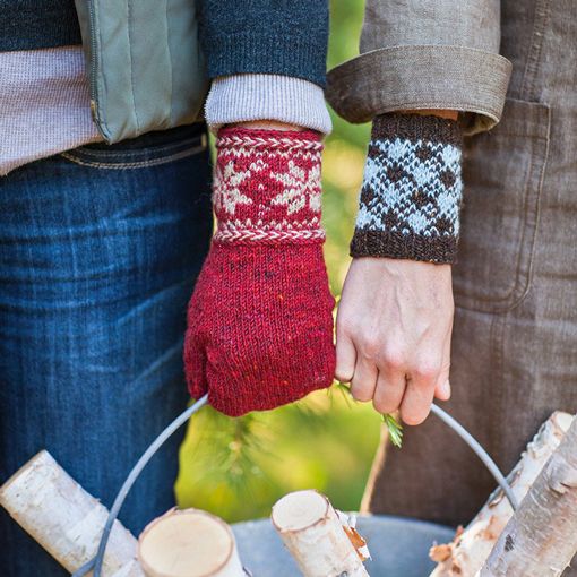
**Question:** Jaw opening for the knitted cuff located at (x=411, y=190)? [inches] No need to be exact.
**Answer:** About 3 inches.

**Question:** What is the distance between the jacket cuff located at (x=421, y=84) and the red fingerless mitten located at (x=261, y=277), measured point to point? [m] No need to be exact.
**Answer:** About 0.18 metres.

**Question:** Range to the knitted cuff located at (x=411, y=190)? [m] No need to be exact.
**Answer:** About 0.80 metres.

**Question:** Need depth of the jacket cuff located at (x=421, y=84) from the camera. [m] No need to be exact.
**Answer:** About 0.81 metres.

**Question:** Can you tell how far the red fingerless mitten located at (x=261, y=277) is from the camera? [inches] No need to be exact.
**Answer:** About 31 inches.

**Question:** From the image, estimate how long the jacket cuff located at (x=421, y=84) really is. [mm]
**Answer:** About 128 millimetres.

